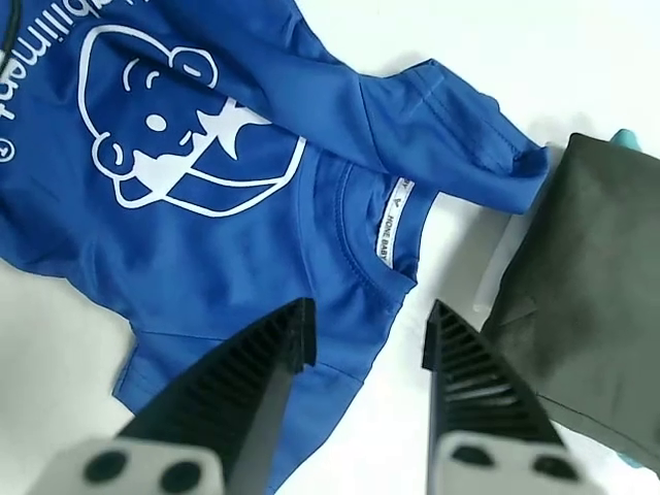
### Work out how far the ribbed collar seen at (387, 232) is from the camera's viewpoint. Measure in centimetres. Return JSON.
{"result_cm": 28.2}

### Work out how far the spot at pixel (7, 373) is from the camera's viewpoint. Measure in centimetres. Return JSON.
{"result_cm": 25.0}

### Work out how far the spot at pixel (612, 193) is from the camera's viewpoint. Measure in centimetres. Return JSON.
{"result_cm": 25.3}

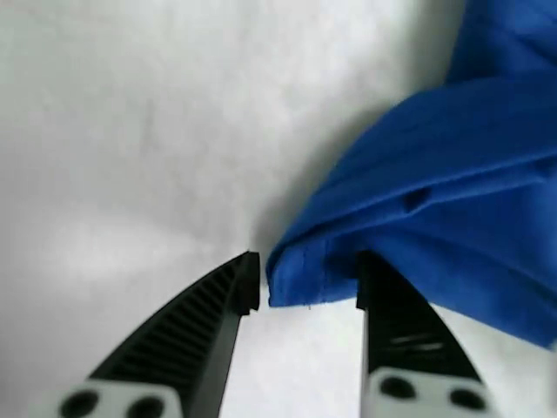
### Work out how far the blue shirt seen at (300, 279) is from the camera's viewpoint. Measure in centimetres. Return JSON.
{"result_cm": 13.2}

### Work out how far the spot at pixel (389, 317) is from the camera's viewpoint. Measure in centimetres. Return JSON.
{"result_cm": 9.6}

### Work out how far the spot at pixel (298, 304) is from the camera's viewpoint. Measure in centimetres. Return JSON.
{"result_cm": 13.4}

